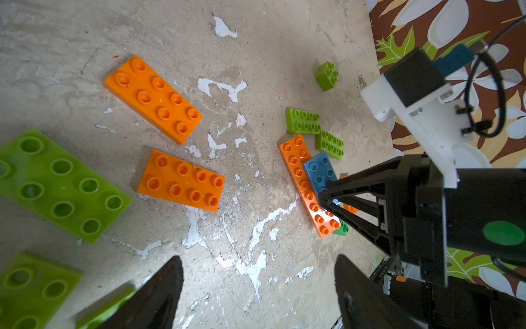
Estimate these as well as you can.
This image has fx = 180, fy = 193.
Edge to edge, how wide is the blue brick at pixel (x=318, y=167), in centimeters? Just about 3.2cm.
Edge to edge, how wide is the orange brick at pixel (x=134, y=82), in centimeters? Just about 3.1cm.
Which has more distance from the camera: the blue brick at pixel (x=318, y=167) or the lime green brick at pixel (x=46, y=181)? The blue brick is deeper.
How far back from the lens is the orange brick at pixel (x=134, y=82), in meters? Looks like 0.135m.
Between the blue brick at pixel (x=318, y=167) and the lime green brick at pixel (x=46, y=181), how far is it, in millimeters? I'd say 224mm.
